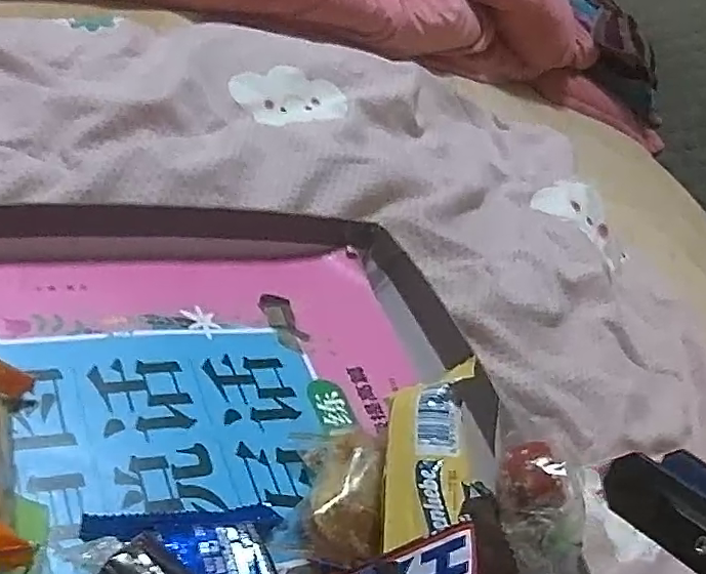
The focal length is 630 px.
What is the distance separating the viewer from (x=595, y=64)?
137.3 cm

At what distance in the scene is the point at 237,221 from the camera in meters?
0.318

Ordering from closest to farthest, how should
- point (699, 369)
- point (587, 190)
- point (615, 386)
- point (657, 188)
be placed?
point (615, 386)
point (699, 369)
point (587, 190)
point (657, 188)

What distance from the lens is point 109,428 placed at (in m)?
0.220

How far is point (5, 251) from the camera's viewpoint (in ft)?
0.838

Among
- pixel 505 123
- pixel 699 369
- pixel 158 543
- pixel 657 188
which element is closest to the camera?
pixel 158 543

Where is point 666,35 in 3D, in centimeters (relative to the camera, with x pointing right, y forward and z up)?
(85.3, 142.7, 67.6)

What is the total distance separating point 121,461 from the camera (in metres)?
0.212

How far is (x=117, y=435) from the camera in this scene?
22.0 cm

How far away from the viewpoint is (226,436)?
0.243 meters

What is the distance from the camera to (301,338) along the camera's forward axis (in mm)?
307

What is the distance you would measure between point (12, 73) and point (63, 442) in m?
0.284

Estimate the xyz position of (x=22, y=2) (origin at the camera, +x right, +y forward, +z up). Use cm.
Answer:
(-30.6, 53.3, 30.5)

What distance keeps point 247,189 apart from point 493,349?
168 millimetres

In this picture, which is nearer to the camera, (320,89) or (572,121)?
(320,89)

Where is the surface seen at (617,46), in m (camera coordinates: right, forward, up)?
(0.633, 1.302, 0.563)

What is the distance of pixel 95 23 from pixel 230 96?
0.128 meters

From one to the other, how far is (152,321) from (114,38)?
283 mm

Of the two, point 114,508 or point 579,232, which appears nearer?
point 114,508

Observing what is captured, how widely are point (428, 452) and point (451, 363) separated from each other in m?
0.116

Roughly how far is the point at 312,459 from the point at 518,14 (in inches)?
39.19

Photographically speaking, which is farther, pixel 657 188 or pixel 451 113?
pixel 657 188

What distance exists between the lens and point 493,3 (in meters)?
0.988
